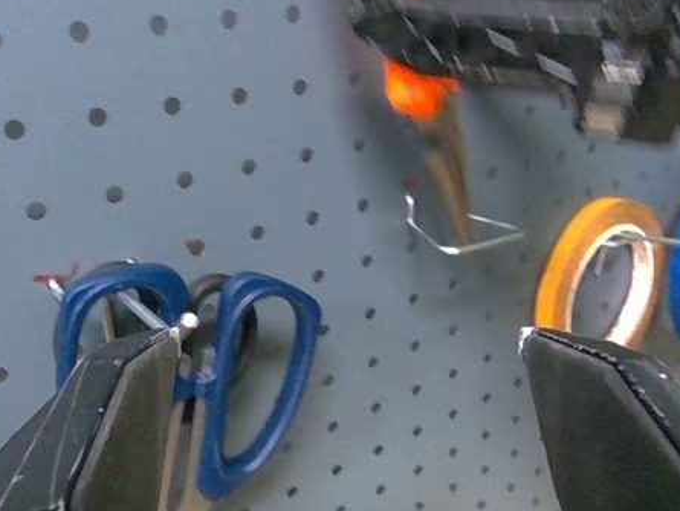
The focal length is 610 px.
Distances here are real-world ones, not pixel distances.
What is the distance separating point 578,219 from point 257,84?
0.199 m

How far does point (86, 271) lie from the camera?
0.192 m

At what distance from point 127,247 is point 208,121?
50 mm

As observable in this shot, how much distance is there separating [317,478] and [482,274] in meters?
0.124

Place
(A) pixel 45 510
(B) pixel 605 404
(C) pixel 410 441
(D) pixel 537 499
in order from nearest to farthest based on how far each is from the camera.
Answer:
(A) pixel 45 510, (B) pixel 605 404, (C) pixel 410 441, (D) pixel 537 499

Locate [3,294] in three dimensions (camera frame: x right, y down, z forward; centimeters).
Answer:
(-10.4, 1.2, 18.0)

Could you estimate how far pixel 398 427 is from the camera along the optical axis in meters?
0.290

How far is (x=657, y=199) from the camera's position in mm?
365

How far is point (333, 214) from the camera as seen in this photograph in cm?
24.0

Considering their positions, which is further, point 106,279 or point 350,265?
point 350,265

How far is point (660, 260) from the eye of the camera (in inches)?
15.11

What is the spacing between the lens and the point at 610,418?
81mm

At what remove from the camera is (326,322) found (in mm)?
250

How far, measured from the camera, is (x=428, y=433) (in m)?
0.304

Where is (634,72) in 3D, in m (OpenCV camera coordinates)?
(0.079, -0.049, 0.168)

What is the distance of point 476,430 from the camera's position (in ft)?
1.065

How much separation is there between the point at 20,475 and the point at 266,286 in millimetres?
140

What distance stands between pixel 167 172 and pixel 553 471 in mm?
150

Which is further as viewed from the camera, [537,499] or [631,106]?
[537,499]

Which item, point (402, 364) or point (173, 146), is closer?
point (173, 146)

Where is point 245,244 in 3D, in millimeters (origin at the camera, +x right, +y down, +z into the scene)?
(-35, -4, 221)

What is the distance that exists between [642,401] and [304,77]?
0.172 metres

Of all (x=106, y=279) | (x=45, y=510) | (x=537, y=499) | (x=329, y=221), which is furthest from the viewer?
(x=537, y=499)
